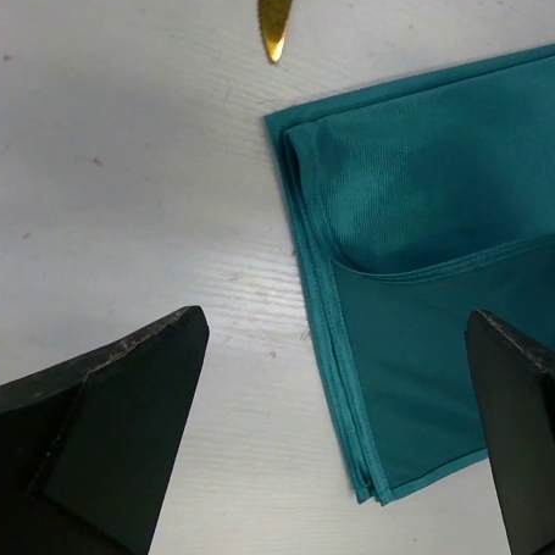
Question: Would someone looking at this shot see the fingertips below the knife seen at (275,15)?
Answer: yes

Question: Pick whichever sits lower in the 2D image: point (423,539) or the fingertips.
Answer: point (423,539)

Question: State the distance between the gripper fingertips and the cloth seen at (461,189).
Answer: 0.136m

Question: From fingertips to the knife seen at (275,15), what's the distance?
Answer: 0.139m

